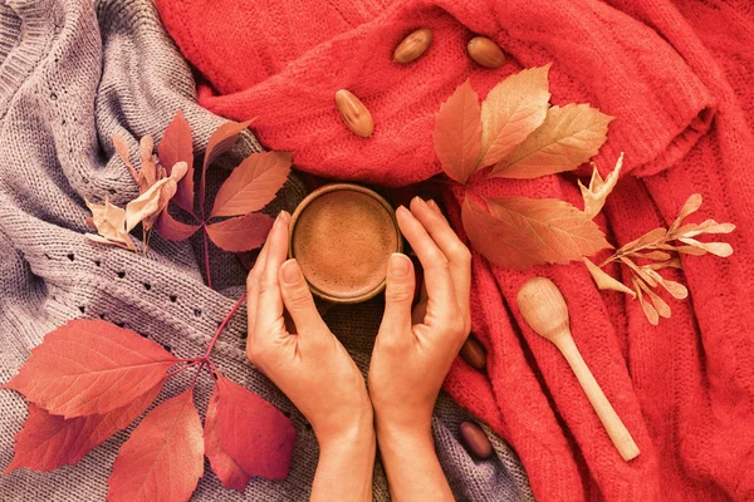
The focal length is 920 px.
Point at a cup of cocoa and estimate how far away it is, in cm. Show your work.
Location: (344, 241)
Edge pixels: (341, 183), (348, 303)
Size in the image = sqrt((348 - 341)^2 + (303 - 183)^2) = 120 px
True size: about 8.3 cm
Depth = focal length * true size / size in the image = 920 * 8.3 / 120 = 63.6 cm
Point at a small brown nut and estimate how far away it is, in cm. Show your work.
Location: (355, 113)
Edge pixels: (338, 90), (370, 134)
Size in the image = sqrt((370 - 338)^2 + (134 - 90)^2) = 54 px
True size: about 3.7 cm
Depth = focal length * true size / size in the image = 920 * 3.7 / 54 = 63.0 cm
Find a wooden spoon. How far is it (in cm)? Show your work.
Location: (558, 333)
Edge pixels: (528, 281), (632, 458)
Size in the image = sqrt((632 - 528)^2 + (458 - 281)^2) = 205 px
True size: about 13.8 cm
Depth = focal length * true size / size in the image = 920 * 13.8 / 205 = 61.9 cm
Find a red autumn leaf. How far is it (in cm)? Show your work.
Location: (71, 433)
Edge pixels: (5, 471), (161, 389)
Size in the image = sqrt((161 - 5)^2 + (471 - 389)^2) = 176 px
True size: about 11.4 cm
Depth = focal length * true size / size in the image = 920 * 11.4 / 176 = 59.6 cm
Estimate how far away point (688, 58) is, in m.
0.628
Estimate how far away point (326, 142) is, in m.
0.647
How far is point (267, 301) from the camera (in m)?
0.616
